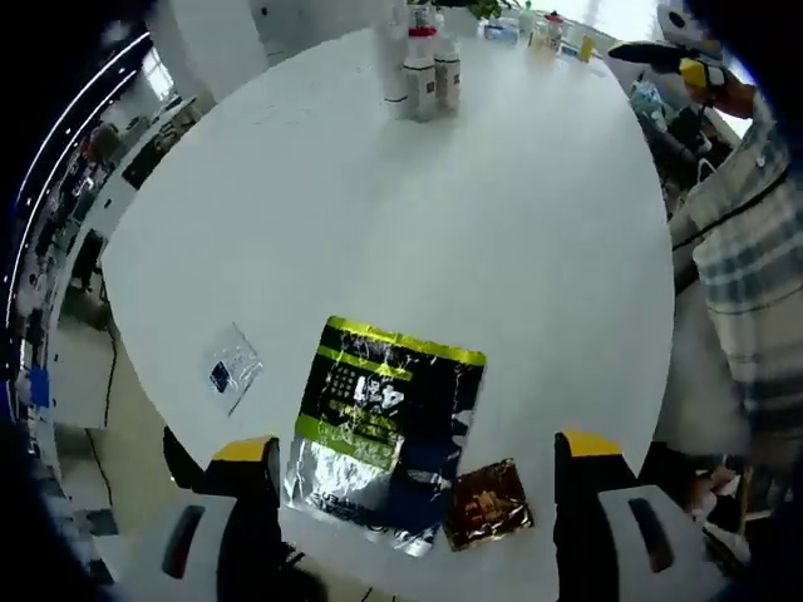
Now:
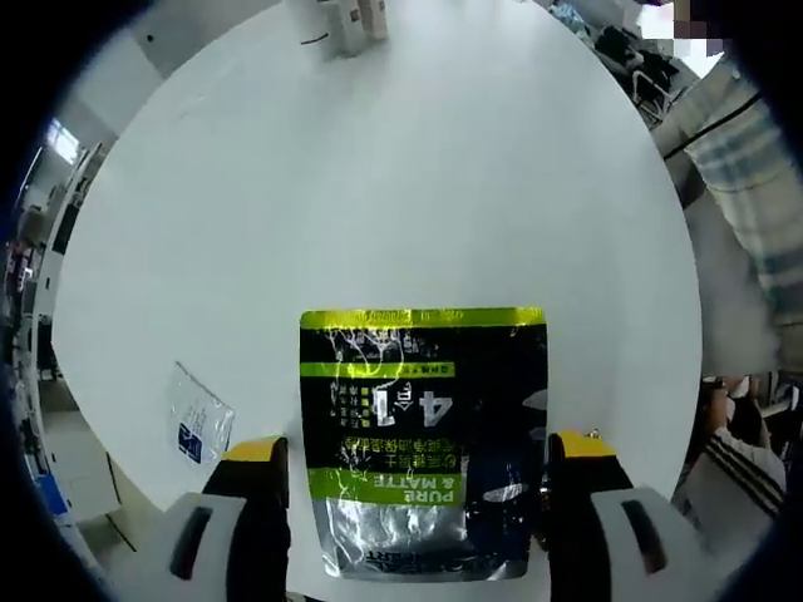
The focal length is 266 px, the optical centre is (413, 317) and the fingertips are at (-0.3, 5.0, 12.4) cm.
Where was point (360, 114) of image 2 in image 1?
[416, 176]
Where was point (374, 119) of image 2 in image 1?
[425, 183]
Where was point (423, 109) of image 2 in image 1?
[465, 183]
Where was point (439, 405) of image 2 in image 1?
[395, 396]
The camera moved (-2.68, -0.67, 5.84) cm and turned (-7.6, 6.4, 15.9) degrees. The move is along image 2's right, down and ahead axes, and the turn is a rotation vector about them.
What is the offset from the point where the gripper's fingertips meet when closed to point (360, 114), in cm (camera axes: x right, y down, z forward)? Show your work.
Same point in image 1: (416, 176)
Lens distortion: too large to triangulate
Estimated depth ≈ 15.0 cm
Right of the camera ≈ -3.9 cm
Down from the camera ≈ -14.9 cm
Offset = (right, down, depth) - fingertips = (-3.9, -14.9, 15.0) - (-0.3, 5.0, 12.4) = (-3.6, -19.9, 2.6) cm
Between the fingers? no
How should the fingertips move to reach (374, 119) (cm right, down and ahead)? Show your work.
Same point in image 1: (425, 183)
Lens distortion: too large to triangulate
Estimated depth ≈ 14.8 cm
Right of the camera ≈ -2.8 cm
Down from the camera ≈ -14.0 cm
Offset = (right, down, depth) - fingertips = (-2.8, -14.0, 14.8) - (-0.3, 5.0, 12.4) = (-2.5, -19.0, 2.4) cm
Between the fingers? no
